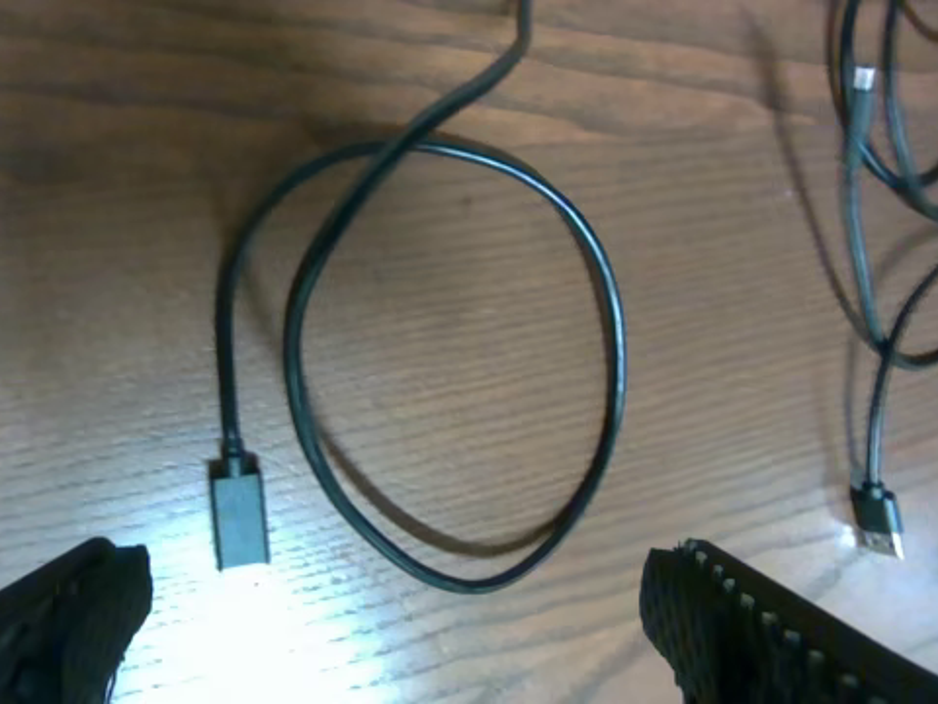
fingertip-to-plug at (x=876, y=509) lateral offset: Right 8 inches
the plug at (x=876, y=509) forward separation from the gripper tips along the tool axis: 6 inches
